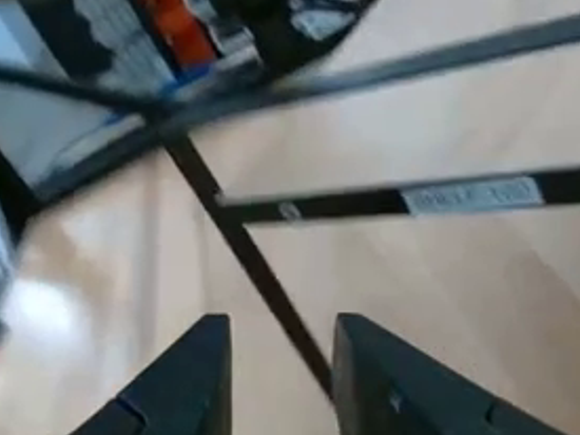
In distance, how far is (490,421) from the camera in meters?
0.071

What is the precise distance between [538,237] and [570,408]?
0.114 meters

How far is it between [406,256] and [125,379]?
201 millimetres

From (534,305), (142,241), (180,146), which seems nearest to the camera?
(180,146)

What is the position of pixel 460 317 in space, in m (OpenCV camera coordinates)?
(0.085, 0.051, 0.357)

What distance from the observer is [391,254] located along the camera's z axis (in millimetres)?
425

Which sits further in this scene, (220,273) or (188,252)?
(188,252)

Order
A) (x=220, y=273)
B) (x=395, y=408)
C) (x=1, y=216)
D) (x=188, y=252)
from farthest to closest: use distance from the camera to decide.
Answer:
(x=1, y=216) > (x=188, y=252) > (x=220, y=273) > (x=395, y=408)

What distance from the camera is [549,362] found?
0.312 meters

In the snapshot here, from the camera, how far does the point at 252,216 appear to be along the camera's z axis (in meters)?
0.238

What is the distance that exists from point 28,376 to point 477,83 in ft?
1.389

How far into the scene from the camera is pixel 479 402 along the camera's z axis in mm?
76

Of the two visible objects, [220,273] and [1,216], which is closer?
[220,273]

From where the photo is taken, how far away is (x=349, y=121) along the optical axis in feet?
0.810

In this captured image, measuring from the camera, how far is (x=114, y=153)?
79.7cm

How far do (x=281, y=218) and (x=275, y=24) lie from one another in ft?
1.859

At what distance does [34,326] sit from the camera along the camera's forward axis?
1.893ft

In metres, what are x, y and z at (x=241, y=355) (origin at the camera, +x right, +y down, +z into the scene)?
(-0.031, 0.084, 0.412)

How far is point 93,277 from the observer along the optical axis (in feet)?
1.958

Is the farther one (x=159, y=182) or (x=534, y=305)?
(x=159, y=182)

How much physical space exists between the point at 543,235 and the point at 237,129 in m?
0.407

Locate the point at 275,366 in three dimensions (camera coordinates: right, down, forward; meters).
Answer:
(-0.010, 0.085, 0.390)

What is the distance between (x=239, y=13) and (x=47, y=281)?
35.1 centimetres
